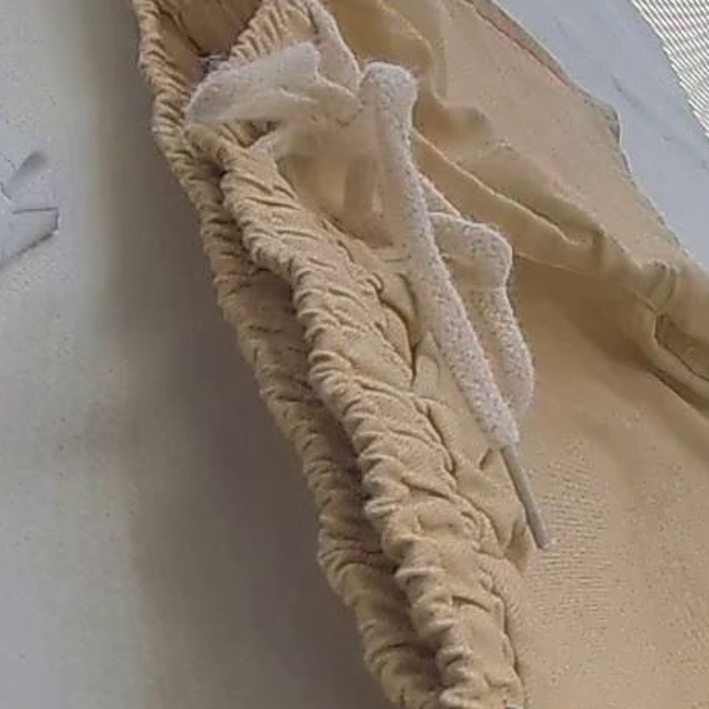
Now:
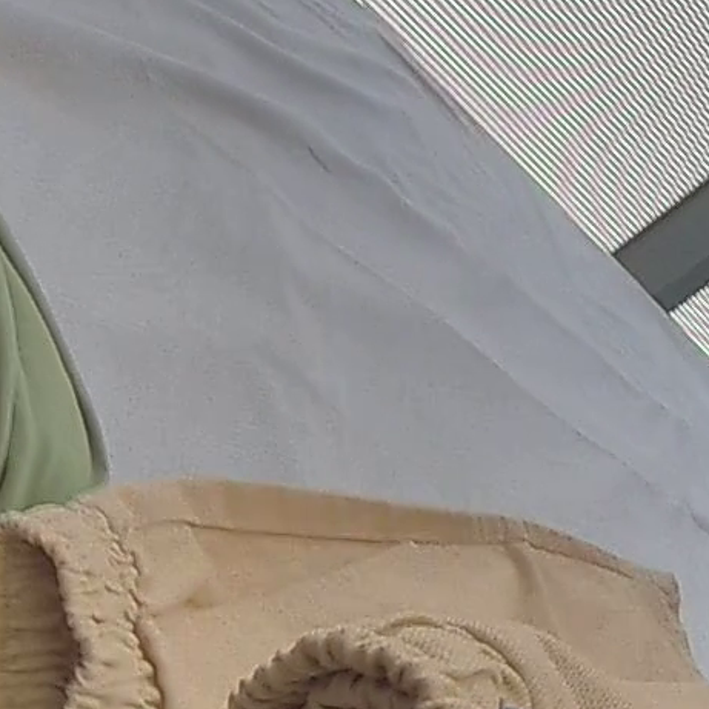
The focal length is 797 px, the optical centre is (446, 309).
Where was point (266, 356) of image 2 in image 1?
out of view
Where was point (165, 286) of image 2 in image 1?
out of view
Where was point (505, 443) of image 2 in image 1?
out of view
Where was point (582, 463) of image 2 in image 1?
[508, 4]
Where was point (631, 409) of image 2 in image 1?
out of view
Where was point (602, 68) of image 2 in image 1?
out of view
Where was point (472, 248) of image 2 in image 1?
out of view
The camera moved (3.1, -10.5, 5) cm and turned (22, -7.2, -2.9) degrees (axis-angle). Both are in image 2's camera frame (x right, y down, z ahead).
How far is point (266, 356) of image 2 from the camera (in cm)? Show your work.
In image 1: out of view, so can't triangulate
Depth by eye ≈ 33.3 cm
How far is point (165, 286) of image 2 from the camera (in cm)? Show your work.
In image 1: out of view, so can't triangulate
Depth by eye ≈ 30.2 cm
